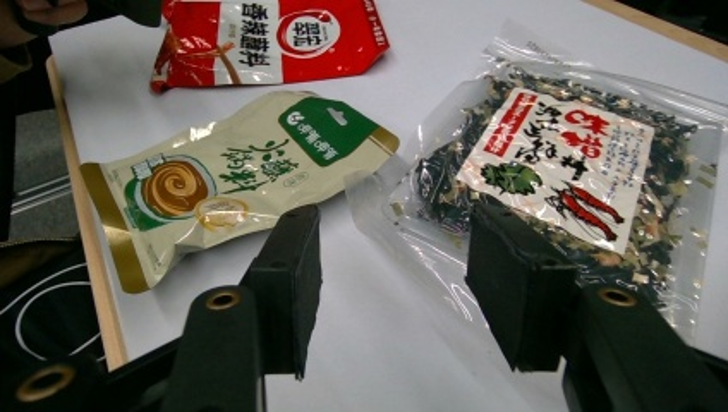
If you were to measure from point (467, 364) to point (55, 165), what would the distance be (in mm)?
1484

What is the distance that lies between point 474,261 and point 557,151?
0.18 metres

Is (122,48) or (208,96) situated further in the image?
(122,48)

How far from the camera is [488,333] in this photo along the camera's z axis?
0.19 metres

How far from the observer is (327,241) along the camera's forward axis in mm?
226

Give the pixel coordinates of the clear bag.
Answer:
(567, 163)

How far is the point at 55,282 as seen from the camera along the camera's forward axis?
0.31 meters

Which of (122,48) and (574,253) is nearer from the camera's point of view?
(574,253)

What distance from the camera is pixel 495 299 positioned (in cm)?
8.4

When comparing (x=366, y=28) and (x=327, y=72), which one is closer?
(x=327, y=72)

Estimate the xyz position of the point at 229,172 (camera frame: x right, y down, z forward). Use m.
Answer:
(-0.089, -0.022, 0.249)

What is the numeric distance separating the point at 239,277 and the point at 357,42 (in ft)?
0.82

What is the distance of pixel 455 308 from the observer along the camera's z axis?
19.7cm

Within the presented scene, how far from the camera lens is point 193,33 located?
1.121ft

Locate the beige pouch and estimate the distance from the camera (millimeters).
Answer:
[232, 175], 248 millimeters

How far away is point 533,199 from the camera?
0.22 m

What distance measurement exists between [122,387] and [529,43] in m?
0.37

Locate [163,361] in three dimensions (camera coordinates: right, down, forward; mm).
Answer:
(-35, 27, 65)

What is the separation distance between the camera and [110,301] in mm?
209
